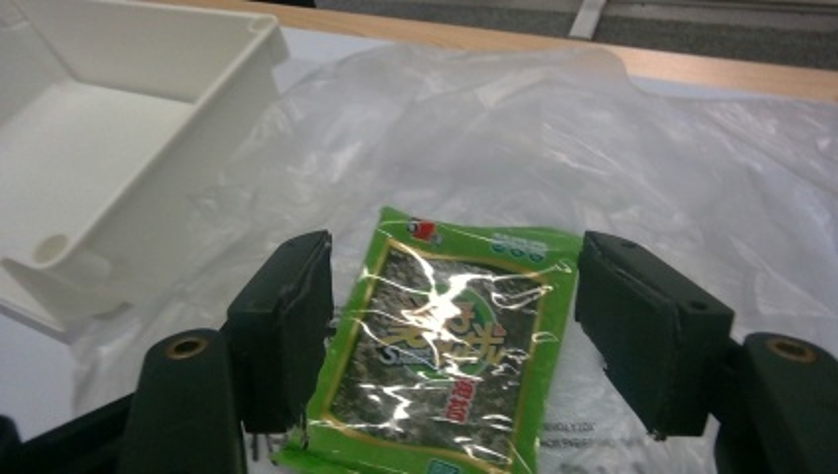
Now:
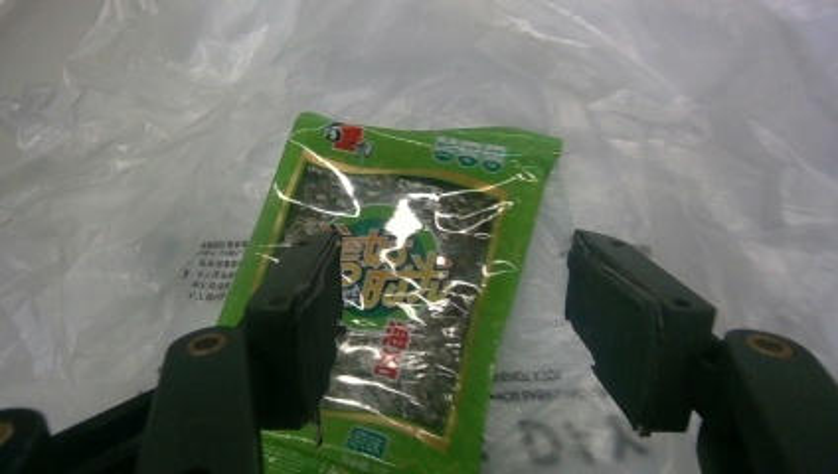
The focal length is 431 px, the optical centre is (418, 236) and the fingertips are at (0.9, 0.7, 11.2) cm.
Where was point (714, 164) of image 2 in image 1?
[706, 266]
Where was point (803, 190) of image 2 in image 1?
[770, 289]
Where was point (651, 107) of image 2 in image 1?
[657, 220]
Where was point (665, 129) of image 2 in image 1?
[668, 236]
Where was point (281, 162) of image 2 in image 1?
[370, 246]
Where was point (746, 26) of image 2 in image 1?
[722, 170]
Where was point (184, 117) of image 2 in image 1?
[309, 210]
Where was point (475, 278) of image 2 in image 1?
[524, 345]
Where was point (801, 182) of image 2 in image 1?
[769, 283]
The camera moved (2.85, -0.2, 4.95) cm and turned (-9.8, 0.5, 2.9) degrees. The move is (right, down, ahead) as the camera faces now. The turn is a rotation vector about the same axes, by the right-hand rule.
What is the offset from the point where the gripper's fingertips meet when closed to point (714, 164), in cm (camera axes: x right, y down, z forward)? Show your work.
Match in image 1: (706, 266)
Lens distortion: small
Without the rotation = (706, 266) rotated by (9.8, -0.5, -2.9) degrees = (701, 178)
Shift in y = 178 − 164 = 14 px
Pixels from centre = 178 − 236 = -58 px
Depth = (focal length × move down − pixels from centre × move ahead) ÷ shift = (431 × (-0.2) − (-58) × 4.95) ÷ 14 = (-86.2 − (-287.1)) ÷ 14 = 200.9 ÷ 14 = 14.3 cm
Right of the camera = (x − centre x) × depth ÷ focal length = (714 − 418) × 14.3 ÷ 431 = 9.8 cm
Down from the camera = (y − centre y) × depth ÷ focal length = (164 − 236) × 14.3 ÷ 431 = -2.4 cm
From the fingertips = (right, down, depth) − fingertips = (9.8, -2.4, 14.3) − (0.9, 0.7, 11.2) = (8.9, -3.1, 3.1) cm
Would closing now pinch that exact spot? no
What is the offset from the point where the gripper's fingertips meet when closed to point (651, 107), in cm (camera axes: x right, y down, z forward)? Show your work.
Match in image 1: (657, 220)
Lens distortion: small
Without the rotation = (657, 220) rotated by (9.8, -0.5, -2.9) degrees = (655, 133)
Shift in y = 133 − 107 = 26 px
Pixels from centre = 133 − 236 = -103 px
Depth = (focal length × move down − pixels from centre × move ahead) ÷ shift = (431 × (-0.2) − (-103) × 4.95) ÷ 26 = (-86.2 − (-509.85)) ÷ 26 = 423.65 ÷ 26 = 16.3 cm
Right of the camera = (x − centre x) × depth ÷ focal length = (651 − 418) × 16.3 ÷ 431 = 8.8 cm
Down from the camera = (y − centre y) × depth ÷ focal length = (107 − 236) × 16.3 ÷ 431 = -4.9 cm
From the fingertips = (right, down, depth) − fingertips = (8.8, -4.9, 16.3) − (0.9, 0.7, 11.2) = (7.9, -5.6, 5.1) cm
Would closing now pinch that exact spot? no
